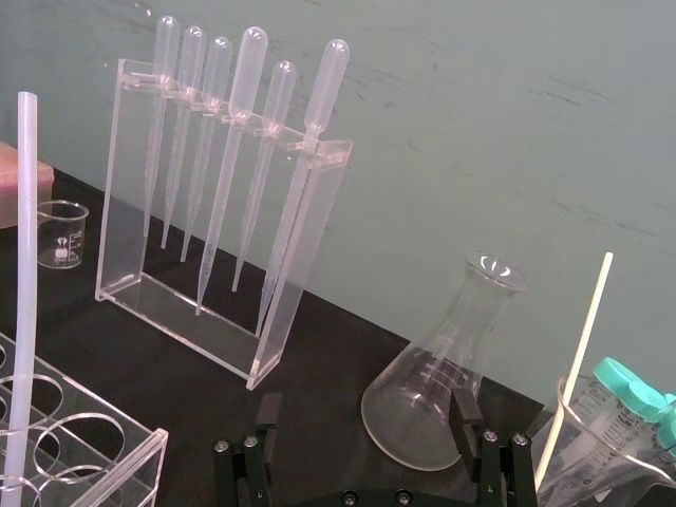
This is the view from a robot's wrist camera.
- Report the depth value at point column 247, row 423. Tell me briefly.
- I'd estimate 11.2 inches.
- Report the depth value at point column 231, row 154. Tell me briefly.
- I'd estimate 10.5 inches.
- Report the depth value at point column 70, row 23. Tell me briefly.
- I'd estimate 30.1 inches.
